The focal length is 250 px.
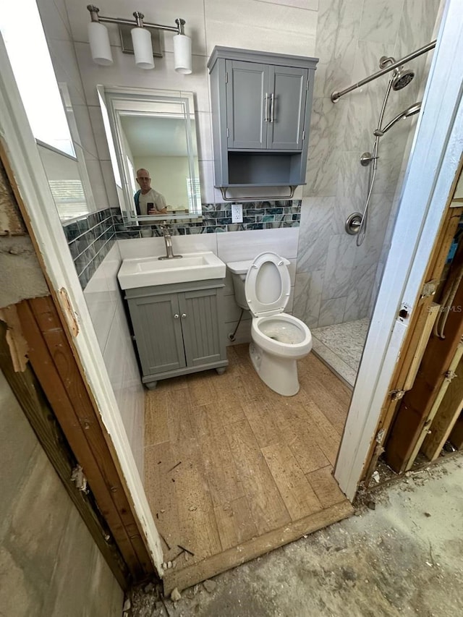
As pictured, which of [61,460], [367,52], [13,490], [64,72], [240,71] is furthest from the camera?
[367,52]

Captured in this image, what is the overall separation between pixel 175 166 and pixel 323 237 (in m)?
1.25

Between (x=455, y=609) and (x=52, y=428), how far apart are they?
1.35m

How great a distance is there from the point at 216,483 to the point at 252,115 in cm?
196

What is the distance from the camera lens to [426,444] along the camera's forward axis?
1.24 meters

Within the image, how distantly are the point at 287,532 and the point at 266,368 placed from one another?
0.86m

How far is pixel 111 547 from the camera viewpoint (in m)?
0.77

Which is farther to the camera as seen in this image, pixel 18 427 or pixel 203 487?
pixel 203 487

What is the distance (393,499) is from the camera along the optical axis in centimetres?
111

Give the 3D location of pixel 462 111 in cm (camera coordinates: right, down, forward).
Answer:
(48, -41, 52)

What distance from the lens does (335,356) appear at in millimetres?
2047

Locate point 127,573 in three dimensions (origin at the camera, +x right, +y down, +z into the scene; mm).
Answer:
(-358, 915, 873)

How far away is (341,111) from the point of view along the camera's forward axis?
68.6 inches

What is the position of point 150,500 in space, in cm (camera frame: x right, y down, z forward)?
(-37, 86, 114)

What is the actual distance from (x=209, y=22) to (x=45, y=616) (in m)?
2.31

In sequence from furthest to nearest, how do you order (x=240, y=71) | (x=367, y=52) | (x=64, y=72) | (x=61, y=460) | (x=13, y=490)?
(x=367, y=52), (x=240, y=71), (x=64, y=72), (x=61, y=460), (x=13, y=490)

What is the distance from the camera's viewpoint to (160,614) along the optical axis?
83 cm

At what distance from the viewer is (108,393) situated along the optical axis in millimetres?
622

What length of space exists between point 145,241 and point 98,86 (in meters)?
0.83

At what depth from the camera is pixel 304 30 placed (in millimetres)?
1517

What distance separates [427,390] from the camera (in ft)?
3.29

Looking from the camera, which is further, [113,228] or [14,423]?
[113,228]

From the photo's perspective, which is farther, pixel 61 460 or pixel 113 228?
pixel 113 228
